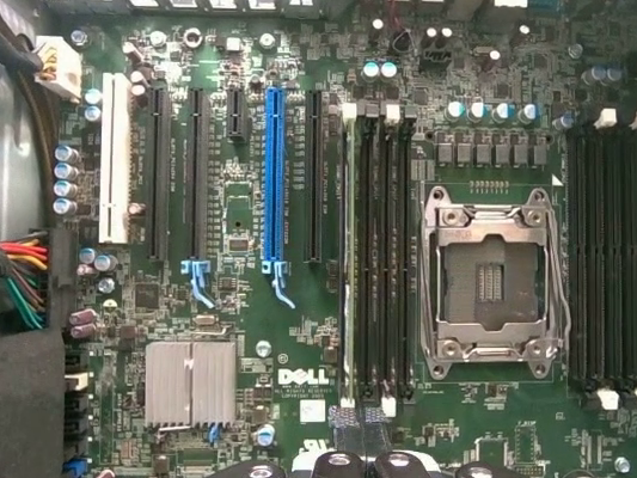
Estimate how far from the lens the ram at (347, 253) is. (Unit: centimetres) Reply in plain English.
The distance between the camera and the ram at (347, 253) comes out to 25.0 centimetres.
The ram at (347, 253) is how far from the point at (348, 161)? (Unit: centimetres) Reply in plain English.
A straight line from the point at (348, 161) to the ram at (347, 253) would be 4.8 centimetres long.
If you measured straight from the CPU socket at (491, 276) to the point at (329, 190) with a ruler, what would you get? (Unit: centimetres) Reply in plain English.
A straight line from the CPU socket at (491, 276) to the point at (329, 190) would be 9.9 centimetres long.
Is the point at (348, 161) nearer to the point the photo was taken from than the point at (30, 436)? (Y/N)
N
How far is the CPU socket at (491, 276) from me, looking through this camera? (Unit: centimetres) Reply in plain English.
Along the camera's viewing axis, the CPU socket at (491, 276) is 25.0 centimetres out.
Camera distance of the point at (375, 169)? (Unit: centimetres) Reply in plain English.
The distance from the camera to the point at (375, 169) is 25.3 centimetres.
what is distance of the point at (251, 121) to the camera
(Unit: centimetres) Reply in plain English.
The distance from the camera to the point at (251, 121) is 25.6 centimetres.
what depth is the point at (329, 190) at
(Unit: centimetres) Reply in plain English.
The estimated depth of the point at (329, 190) from the camera is 25.5 centimetres.
